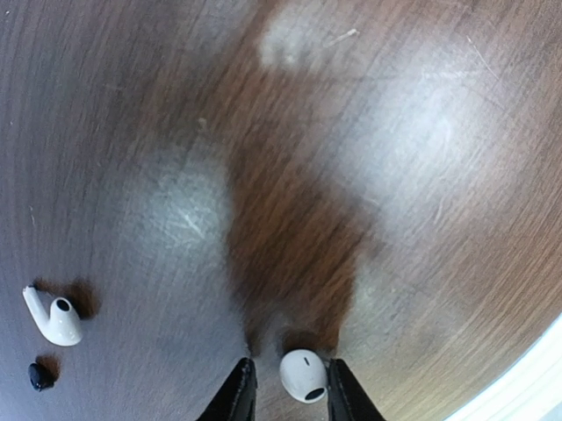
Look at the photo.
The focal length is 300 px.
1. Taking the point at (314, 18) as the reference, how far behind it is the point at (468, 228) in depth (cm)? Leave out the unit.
2.1
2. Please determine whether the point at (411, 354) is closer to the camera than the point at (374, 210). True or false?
False
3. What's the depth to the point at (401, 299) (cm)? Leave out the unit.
8.6
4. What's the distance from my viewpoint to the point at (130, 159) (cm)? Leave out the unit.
6.8
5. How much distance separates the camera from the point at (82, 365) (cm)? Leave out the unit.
10.8
